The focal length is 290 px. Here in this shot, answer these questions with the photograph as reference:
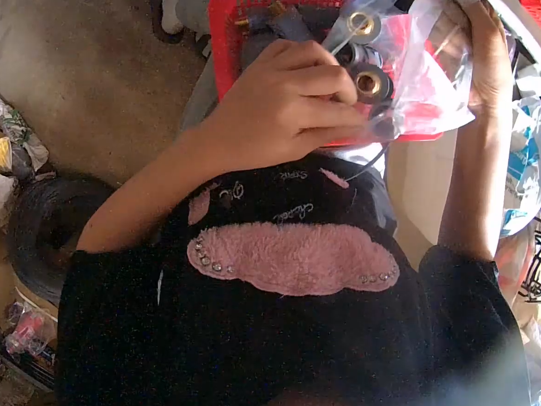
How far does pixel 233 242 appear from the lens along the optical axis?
0.217 metres

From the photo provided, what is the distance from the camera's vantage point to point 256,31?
0.296 meters

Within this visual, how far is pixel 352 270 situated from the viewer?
208 mm

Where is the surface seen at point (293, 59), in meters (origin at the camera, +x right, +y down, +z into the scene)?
(0.017, -0.103, 0.185)

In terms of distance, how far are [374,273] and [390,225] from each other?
21.2cm

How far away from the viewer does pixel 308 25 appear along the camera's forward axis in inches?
11.33

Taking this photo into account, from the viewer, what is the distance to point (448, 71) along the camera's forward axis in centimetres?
17.2

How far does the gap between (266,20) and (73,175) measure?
104.5 cm

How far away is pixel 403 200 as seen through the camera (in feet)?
2.786

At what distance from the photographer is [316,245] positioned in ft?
0.721

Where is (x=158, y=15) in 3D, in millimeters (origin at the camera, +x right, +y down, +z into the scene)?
(-286, -504, 593)

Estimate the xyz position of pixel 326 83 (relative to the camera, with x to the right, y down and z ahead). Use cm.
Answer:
(3.8, -8.1, 17.7)

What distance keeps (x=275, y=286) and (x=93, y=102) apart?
1111mm

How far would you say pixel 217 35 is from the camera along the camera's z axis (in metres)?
0.279

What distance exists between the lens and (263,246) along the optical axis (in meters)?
0.218
